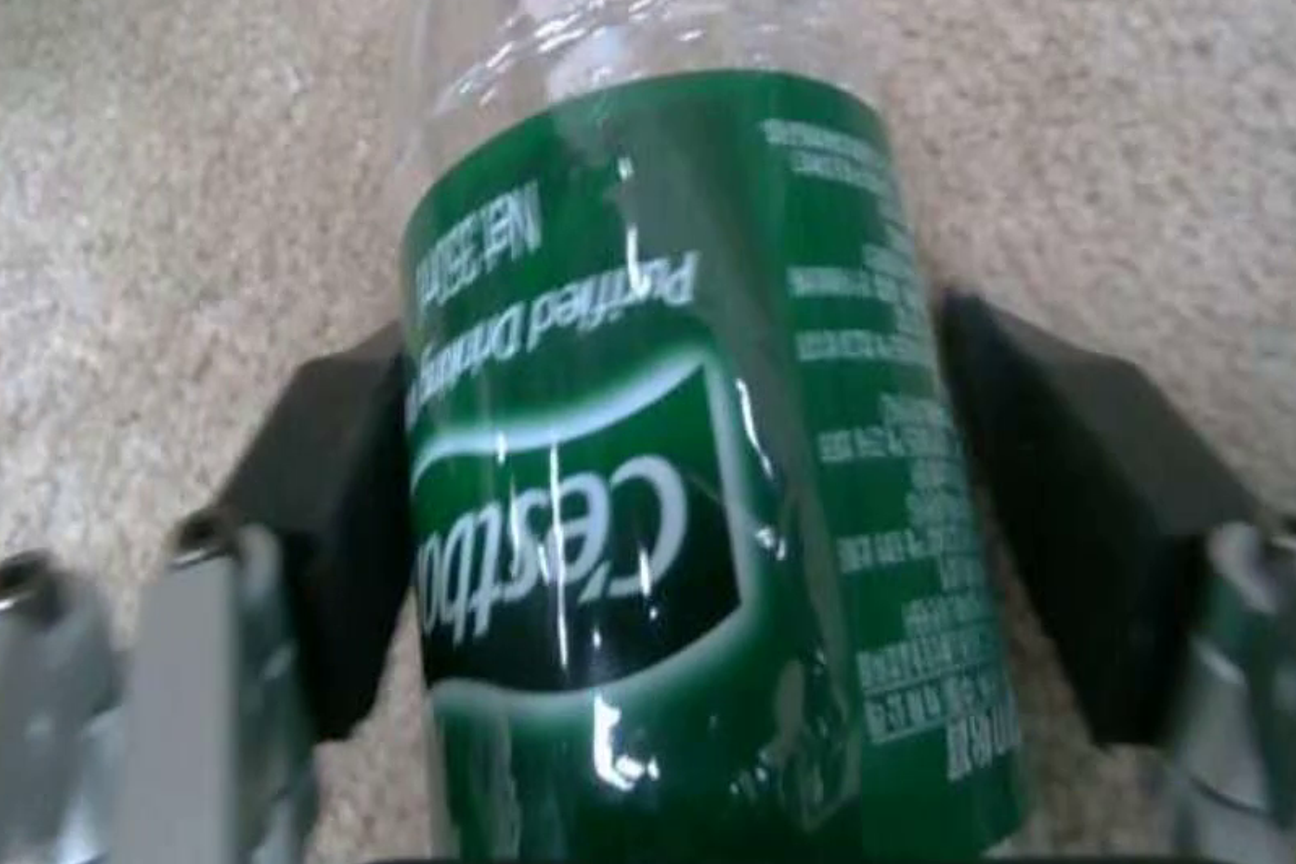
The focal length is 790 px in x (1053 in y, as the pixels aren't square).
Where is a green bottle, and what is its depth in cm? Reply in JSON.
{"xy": [712, 642], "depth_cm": 8.3}
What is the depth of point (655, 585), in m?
0.08
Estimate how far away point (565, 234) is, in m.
0.10
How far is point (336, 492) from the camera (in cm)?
9.7
